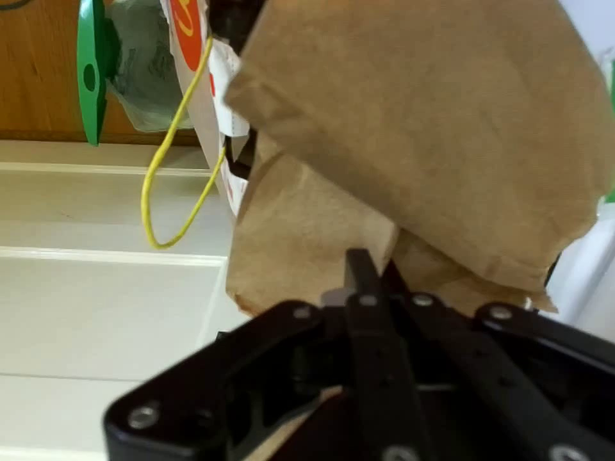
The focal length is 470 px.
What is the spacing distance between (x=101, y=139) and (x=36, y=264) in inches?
22.34

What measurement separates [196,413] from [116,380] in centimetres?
53.7

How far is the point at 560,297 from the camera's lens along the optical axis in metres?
0.33

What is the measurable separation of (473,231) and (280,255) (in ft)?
0.22

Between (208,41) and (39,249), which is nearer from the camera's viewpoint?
(208,41)

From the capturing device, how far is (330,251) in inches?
6.60

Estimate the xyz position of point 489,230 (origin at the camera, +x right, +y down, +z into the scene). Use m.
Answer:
(0.060, 0.000, 0.159)

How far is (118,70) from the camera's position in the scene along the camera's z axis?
36.59 inches

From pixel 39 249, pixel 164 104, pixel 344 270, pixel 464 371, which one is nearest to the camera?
pixel 464 371

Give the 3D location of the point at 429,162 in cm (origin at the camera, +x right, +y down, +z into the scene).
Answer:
(3.7, -2.1, 14.8)

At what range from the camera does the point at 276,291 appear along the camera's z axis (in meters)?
0.18

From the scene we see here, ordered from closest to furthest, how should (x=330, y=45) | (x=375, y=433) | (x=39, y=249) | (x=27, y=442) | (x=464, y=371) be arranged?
(x=375, y=433), (x=464, y=371), (x=330, y=45), (x=27, y=442), (x=39, y=249)

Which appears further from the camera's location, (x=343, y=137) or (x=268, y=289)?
(x=268, y=289)

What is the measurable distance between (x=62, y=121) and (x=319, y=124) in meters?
1.28

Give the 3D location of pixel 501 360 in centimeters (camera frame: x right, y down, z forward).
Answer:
(3.9, 2.6, 9.7)

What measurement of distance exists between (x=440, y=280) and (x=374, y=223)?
3.2 centimetres

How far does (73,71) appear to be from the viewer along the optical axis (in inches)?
44.99

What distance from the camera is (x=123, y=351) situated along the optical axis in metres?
0.60

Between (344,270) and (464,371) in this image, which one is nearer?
(464,371)

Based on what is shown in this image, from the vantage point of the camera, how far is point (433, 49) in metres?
0.14

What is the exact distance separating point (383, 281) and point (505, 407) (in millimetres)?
65

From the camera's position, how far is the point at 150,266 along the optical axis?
0.77 meters

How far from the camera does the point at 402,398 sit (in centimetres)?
8.3
